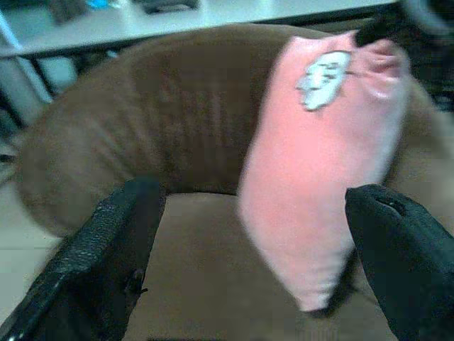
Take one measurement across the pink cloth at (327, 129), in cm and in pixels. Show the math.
True size ≈ 35.4 cm
Opposite edges: (280, 280), (354, 44)
Size in the image = √((354 − 280)² + (280 − 44)²) = 247 px
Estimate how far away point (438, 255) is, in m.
0.063
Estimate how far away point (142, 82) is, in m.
0.671
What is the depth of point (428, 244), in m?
0.065
